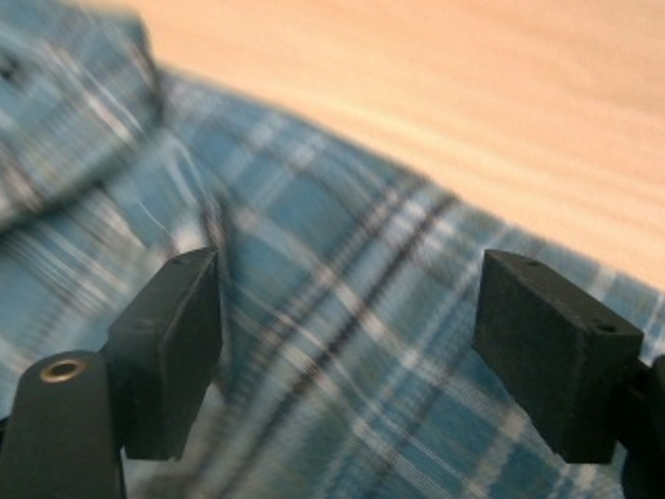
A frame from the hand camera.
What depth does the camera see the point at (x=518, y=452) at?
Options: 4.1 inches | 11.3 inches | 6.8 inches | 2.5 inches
4.1 inches
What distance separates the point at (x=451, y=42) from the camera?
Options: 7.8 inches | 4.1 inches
7.8 inches
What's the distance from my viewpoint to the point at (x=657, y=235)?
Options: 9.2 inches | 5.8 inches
5.8 inches
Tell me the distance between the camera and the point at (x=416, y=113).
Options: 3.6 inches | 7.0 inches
7.0 inches
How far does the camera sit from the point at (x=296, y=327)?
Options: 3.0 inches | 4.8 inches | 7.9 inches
4.8 inches
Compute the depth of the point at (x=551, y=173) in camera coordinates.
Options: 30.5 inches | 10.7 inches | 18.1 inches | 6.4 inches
6.4 inches
